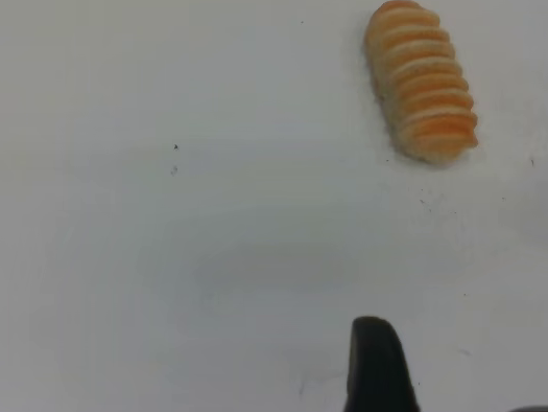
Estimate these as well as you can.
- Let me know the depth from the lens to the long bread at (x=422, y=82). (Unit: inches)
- 18.8 in
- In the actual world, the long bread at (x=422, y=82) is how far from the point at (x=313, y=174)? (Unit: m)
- 0.104 m
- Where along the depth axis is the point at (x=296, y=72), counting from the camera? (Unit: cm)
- 53.7 cm
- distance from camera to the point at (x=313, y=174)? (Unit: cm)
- 49.1 cm
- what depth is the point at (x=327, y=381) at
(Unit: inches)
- 4.0 in
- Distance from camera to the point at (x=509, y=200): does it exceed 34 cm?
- yes
